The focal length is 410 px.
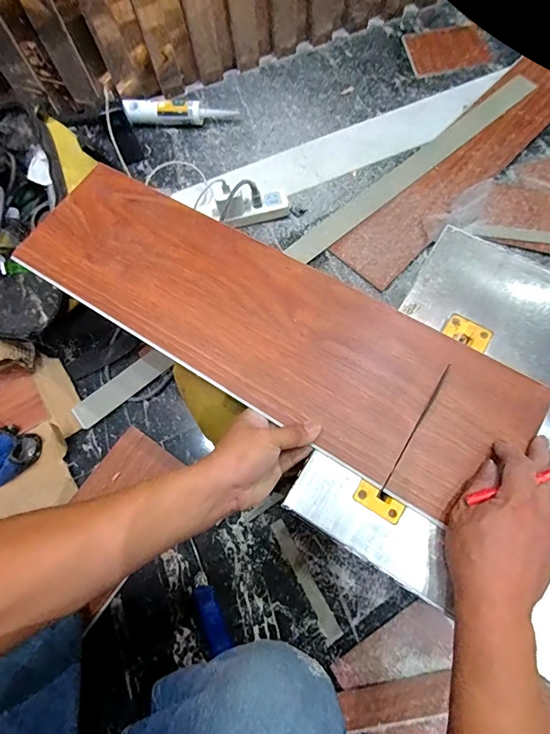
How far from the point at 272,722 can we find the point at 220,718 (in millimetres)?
37

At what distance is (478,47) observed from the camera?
3.444ft

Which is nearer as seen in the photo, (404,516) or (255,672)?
(255,672)

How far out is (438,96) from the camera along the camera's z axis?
994 mm

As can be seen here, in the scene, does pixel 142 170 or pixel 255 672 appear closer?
pixel 255 672

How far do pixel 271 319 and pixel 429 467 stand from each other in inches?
9.31

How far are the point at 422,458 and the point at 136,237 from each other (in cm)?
44.7

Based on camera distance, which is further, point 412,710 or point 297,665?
point 412,710

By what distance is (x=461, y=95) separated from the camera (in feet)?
3.224

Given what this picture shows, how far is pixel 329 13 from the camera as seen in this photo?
3.455 ft

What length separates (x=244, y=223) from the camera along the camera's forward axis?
873 millimetres

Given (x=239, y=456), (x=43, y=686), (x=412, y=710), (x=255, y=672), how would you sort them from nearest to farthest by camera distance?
(x=255, y=672) < (x=239, y=456) < (x=43, y=686) < (x=412, y=710)

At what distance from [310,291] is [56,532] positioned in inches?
13.93

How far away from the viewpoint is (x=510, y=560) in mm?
331

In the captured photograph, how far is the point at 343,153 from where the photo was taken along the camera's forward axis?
3.090 ft

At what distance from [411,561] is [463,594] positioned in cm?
5.7

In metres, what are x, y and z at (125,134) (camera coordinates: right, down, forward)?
(-0.334, -0.522, 0.913)

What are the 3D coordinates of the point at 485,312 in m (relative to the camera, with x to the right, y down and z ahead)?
(0.244, -0.064, 0.472)

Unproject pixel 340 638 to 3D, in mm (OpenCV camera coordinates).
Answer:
(99, 412, 617)

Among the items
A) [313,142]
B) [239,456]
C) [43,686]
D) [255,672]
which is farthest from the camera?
[313,142]

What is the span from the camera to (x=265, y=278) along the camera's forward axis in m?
0.507

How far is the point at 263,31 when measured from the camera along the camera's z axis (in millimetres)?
1025

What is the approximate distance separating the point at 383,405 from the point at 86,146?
0.736 m
